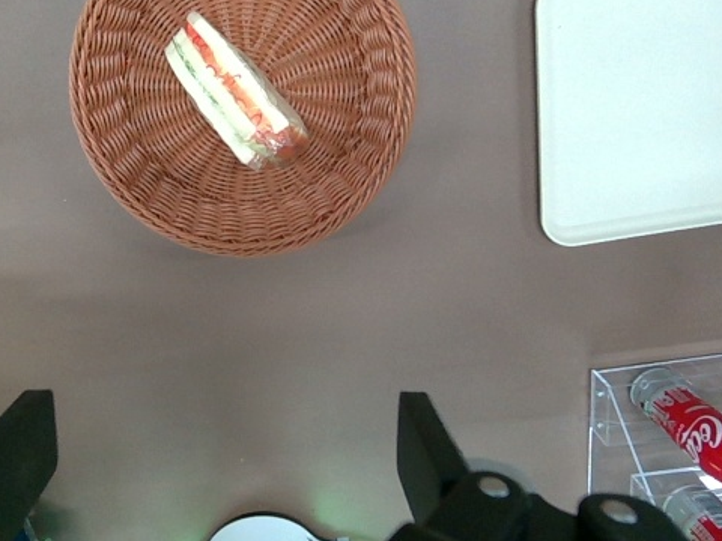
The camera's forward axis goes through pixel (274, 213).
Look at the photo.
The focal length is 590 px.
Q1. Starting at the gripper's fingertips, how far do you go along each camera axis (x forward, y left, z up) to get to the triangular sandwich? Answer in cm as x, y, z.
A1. (28.6, 1.9, 14.5)

